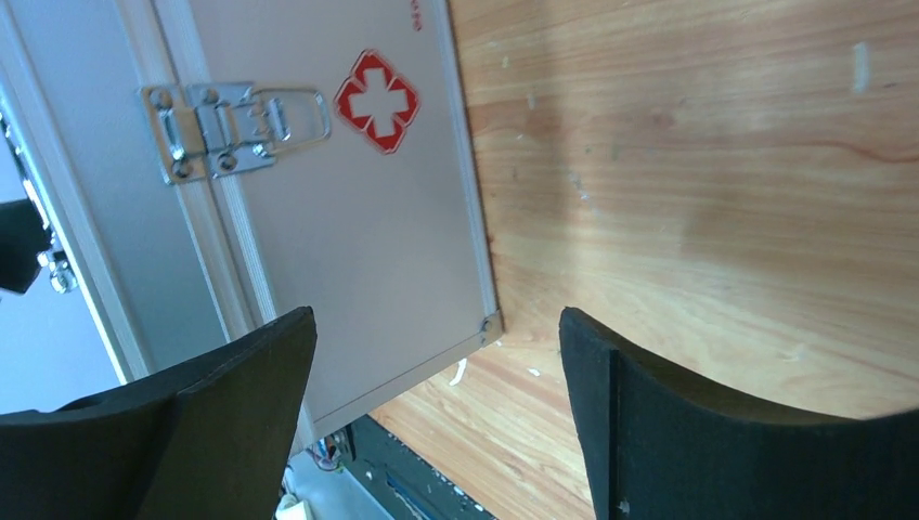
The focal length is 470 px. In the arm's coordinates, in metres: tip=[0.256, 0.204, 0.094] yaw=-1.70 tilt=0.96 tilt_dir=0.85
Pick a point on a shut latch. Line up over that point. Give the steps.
Shut latch: pixel (233, 129)
Where the gripper would land: (585, 257)
Offset right in the picture ~ -0.074 m
Offset up in the picture ~ 0.055 m
Picture right, in the arm's axes = (cos(yaw), sin(yaw)) = (cos(-1.70), sin(-1.70)) = (-0.129, -0.992)
Picture up, in the arm's axes = (-sin(yaw), cos(yaw)) = (0.992, -0.129)
Move = offset right * picture right + offset up * picture up = -0.074 * (-0.129, -0.992) + 0.055 * (0.992, -0.129) = (0.064, 0.066) m
New position = tip + move = (0.256, 0.204) + (0.064, 0.066) = (0.320, 0.270) m
Length of the move = sqrt(0.064**2 + 0.066**2) = 0.092 m
Lined up to begin with (within 0.02 m)? 0.092 >= 0.02, so no
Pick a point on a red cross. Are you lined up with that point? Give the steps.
Red cross: pixel (375, 100)
Where the gripper would land: (585, 257)
Offset right in the picture ~ -0.078 m
Offset up in the picture ~ 0.062 m
Picture right, in the arm's axes = (cos(yaw), sin(yaw)) = (cos(-1.70), sin(-1.70)) = (-0.129, -0.992)
Picture up, in the arm's axes = (-sin(yaw), cos(yaw)) = (0.992, -0.129)
Move = offset right * picture right + offset up * picture up = -0.078 * (-0.129, -0.992) + 0.062 * (0.992, -0.129) = (0.072, 0.069) m
New position = tip + move = (0.256, 0.204) + (0.072, 0.069) = (0.328, 0.273) m
Length of the move = sqrt(0.072**2 + 0.069**2) = 0.100 m
Lined up (within 0.02 m)? 0.100 >= 0.02, so no
